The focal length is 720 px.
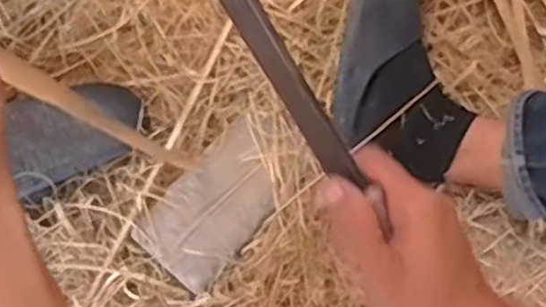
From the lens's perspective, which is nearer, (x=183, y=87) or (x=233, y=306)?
(x=233, y=306)

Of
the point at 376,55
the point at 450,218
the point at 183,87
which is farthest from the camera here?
the point at 183,87

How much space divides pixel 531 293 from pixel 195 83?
454mm

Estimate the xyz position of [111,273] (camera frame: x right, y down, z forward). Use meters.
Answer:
(-0.175, 0.130, 0.784)

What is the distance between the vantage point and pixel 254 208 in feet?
2.66

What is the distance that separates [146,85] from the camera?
0.88 meters

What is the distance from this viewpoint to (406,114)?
781 mm

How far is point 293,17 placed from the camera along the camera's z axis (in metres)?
0.86

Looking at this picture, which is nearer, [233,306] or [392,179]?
[392,179]

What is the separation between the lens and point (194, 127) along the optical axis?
84.5 cm

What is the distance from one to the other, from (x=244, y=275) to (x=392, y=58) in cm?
28.5

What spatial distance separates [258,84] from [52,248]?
0.29 m

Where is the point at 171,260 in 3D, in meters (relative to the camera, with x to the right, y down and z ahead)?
(-0.111, 0.118, 0.792)

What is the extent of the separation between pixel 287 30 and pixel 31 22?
0.33 m

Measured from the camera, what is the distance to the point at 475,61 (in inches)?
33.64

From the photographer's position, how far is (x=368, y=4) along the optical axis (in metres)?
0.73

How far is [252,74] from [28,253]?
0.59m

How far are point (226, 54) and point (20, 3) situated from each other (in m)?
0.28

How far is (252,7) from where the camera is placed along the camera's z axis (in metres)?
0.37

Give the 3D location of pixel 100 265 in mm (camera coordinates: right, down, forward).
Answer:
(-189, 122, 791)

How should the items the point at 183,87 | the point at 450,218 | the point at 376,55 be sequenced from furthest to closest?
the point at 183,87 > the point at 376,55 > the point at 450,218

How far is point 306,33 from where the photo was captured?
0.87 m

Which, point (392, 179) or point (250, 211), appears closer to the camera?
point (392, 179)
